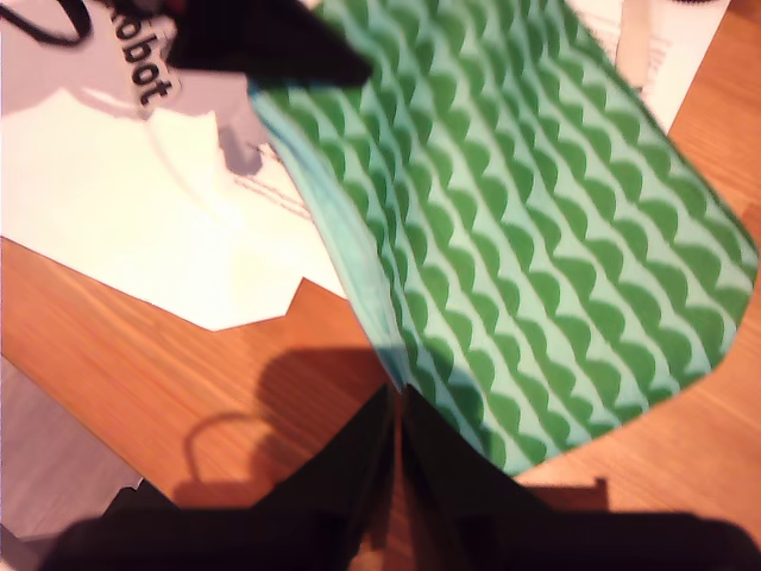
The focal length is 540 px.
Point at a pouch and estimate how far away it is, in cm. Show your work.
Location: (511, 202)
Opposite edges: (356, 313), (635, 92)
Span in the image = sqrt((635 - 356)^2 + (313 - 92)^2) = 356 px
Real span ≈ 17.9 cm
Distance = focal length * real span / span in the image = 540 * 17.9 / 356 = 27.2 cm
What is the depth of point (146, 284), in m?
0.28
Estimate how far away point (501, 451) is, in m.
0.23
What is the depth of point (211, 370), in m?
0.27
